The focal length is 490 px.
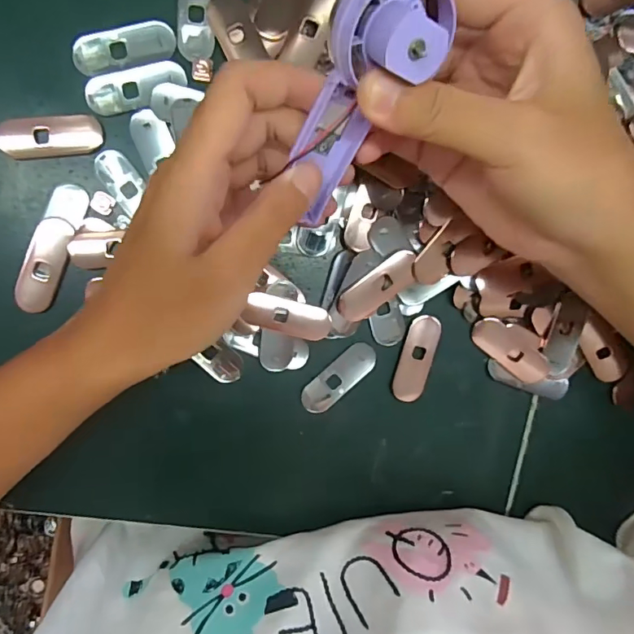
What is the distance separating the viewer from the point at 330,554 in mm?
259

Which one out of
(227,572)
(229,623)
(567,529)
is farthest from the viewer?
(567,529)

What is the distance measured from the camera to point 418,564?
0.789ft

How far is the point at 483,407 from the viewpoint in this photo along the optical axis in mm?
309

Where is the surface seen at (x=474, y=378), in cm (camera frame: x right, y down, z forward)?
(9.3, 3.7, 30.4)

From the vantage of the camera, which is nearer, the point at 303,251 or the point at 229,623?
the point at 229,623

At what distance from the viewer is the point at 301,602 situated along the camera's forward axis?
0.232 m

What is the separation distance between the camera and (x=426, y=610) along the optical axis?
218 mm

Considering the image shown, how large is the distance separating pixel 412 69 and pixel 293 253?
123 mm

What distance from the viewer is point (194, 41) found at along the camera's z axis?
24.6 cm

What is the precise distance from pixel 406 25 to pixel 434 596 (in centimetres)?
22.6

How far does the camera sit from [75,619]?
24.0 cm

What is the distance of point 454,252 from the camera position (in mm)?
274

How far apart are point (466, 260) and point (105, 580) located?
26.8cm

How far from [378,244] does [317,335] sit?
59 mm

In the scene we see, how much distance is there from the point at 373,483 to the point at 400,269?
0.418ft

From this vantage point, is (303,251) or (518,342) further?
(518,342)

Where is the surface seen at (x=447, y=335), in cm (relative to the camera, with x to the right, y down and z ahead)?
(7.4, 1.1, 29.4)

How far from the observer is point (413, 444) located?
299mm

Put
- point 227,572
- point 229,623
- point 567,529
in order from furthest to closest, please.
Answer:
1. point 567,529
2. point 227,572
3. point 229,623

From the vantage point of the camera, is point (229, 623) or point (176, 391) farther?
point (176, 391)

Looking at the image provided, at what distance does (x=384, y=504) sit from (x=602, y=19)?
296 millimetres

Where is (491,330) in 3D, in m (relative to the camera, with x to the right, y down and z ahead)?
(0.101, 0.009, 0.300)
